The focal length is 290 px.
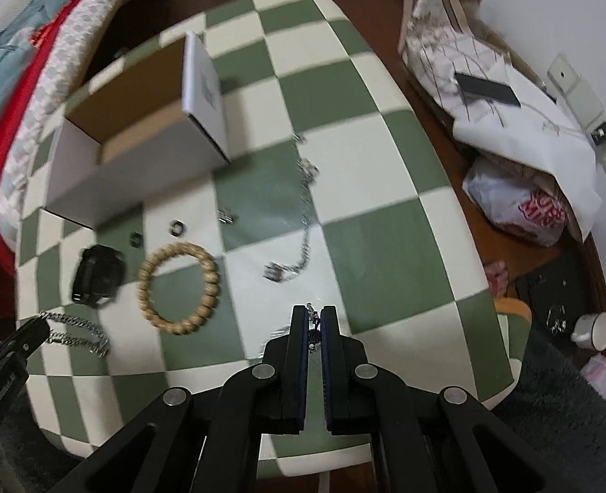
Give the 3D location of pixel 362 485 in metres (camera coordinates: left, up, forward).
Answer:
(-0.132, -0.563, 0.491)

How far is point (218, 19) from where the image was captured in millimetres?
296

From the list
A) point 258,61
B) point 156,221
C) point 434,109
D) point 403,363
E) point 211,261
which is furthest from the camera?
point 434,109

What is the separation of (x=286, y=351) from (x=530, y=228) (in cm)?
60.5

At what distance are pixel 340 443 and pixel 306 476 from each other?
533mm

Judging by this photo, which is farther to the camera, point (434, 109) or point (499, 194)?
point (434, 109)

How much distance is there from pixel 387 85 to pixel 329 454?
0.991ft

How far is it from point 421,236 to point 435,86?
0.513m

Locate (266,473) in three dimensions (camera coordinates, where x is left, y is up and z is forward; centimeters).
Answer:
(2.9, -17.2, 16.7)

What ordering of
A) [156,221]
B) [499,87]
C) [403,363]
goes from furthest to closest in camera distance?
[499,87], [156,221], [403,363]

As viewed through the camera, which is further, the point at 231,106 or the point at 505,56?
the point at 505,56

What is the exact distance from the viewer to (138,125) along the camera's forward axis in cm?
26.5

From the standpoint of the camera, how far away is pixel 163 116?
0.259m

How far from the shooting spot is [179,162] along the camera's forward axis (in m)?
0.206

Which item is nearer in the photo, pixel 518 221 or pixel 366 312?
pixel 366 312

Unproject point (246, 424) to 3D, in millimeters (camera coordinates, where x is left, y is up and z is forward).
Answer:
(13, -39, 54)

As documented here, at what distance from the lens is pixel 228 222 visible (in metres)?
0.216

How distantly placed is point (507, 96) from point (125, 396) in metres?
0.797

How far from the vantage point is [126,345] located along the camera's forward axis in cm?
21.0

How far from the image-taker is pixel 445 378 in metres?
0.163

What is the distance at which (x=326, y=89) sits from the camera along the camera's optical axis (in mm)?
230

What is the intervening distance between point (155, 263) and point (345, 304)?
6.16 inches

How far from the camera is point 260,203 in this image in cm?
21.5
